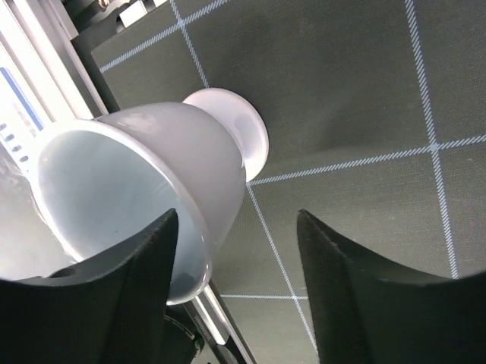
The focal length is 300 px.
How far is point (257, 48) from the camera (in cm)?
15.9
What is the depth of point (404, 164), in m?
0.158
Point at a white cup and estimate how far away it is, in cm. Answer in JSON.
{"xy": [107, 174], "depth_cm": 14.4}
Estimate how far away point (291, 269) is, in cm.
22.2
